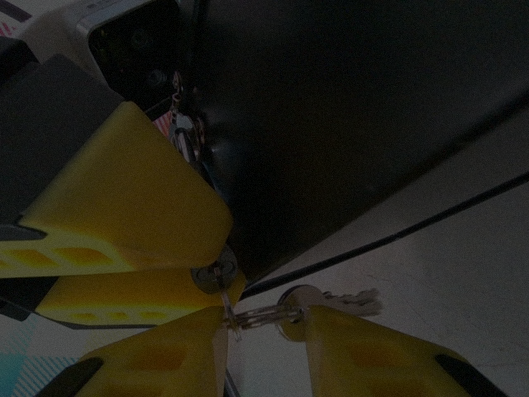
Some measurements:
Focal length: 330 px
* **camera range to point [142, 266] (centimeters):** 7.0
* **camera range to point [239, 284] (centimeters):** 10.0
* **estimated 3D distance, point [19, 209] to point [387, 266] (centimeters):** 28.9
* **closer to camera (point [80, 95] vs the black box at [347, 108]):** black box at [347, 108]
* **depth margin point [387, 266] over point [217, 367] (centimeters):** 21.4
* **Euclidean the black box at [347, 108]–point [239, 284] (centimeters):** 6.6
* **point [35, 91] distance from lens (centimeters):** 7.7
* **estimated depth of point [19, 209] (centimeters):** 5.9
